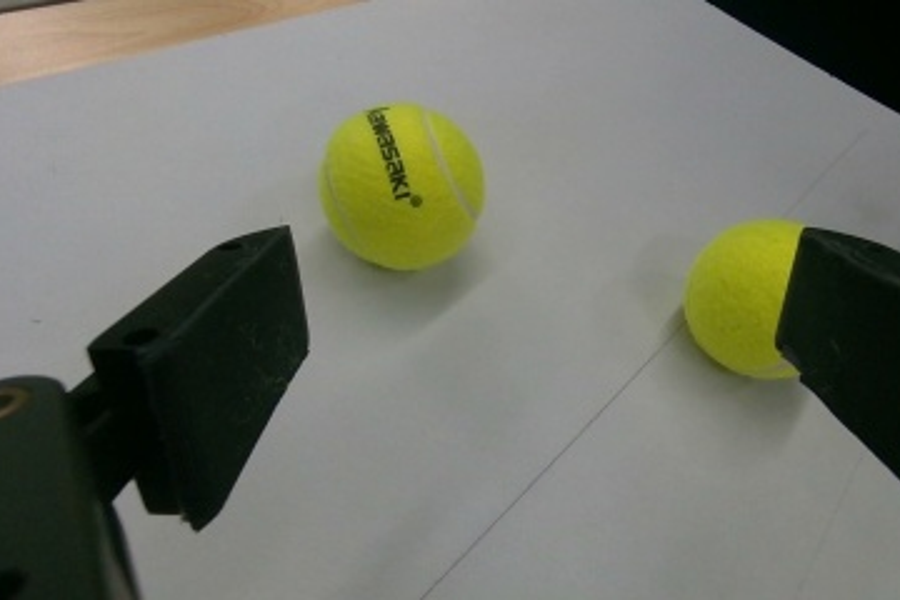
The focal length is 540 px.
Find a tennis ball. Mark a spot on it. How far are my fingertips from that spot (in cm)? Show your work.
Where the fingertips would meet: pixel (531, 276), depth ≈ 10.8 cm
Tennis ball: pixel (403, 188), depth ≈ 19.1 cm
Ahead = object depth - fingertip depth = 19.1 - 10.8 = 8.3 cm
Right of the fingertips ≈ -4.1 cm
Down from the fingertips ≈ -3.5 cm
Total distance = sqrt(ahead^2 + right^2 + down^2) = sqrt(8.3^2 + (-4.1)^2 + (-3.5)^2) = 9.9 cm
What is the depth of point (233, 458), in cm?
7.5
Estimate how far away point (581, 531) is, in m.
0.187
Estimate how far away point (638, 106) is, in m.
0.365
